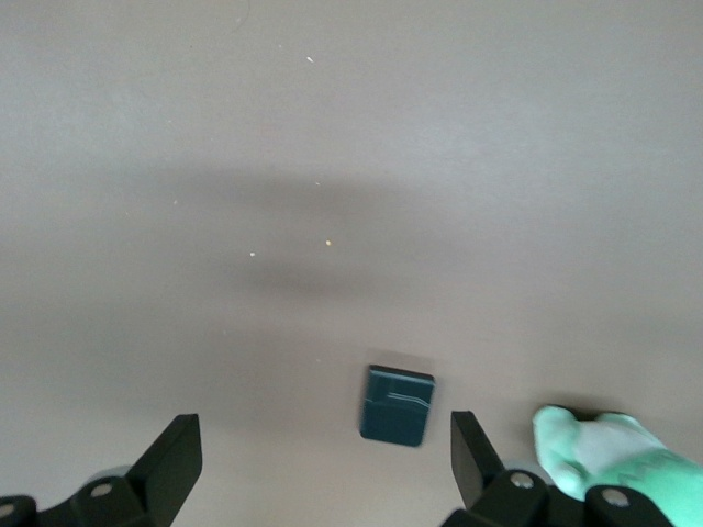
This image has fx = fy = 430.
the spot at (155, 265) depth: 464 mm
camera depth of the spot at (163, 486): 120 mm
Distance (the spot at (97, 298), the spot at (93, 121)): 194 mm
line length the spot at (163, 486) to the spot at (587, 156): 416 mm
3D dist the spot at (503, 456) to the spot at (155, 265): 440 mm
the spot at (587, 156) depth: 391 mm
